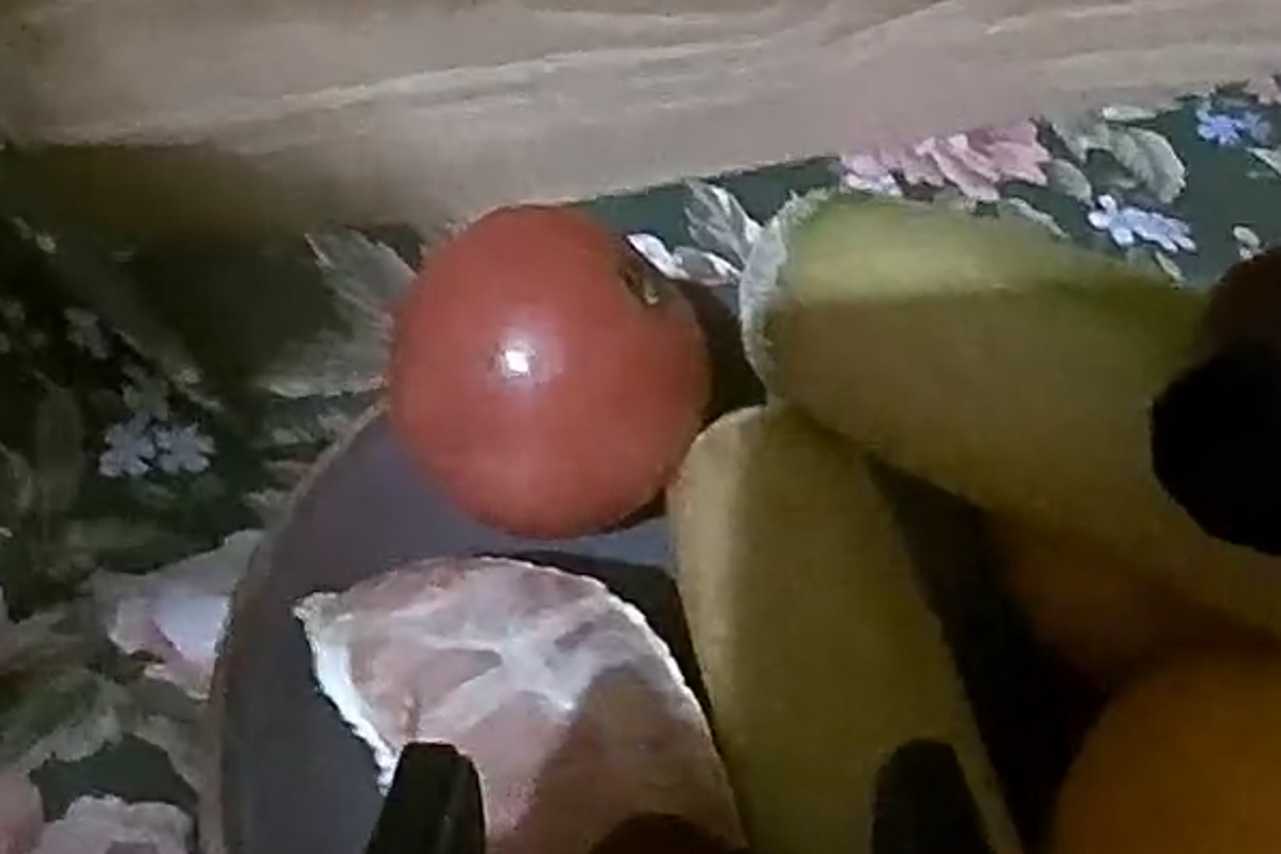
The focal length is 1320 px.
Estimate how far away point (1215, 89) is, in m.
0.373
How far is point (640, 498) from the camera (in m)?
0.197
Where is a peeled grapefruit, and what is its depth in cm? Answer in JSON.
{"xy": [554, 779], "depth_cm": 16.0}
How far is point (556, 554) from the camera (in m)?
0.210
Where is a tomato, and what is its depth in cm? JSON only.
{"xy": [548, 367], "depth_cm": 18.4}
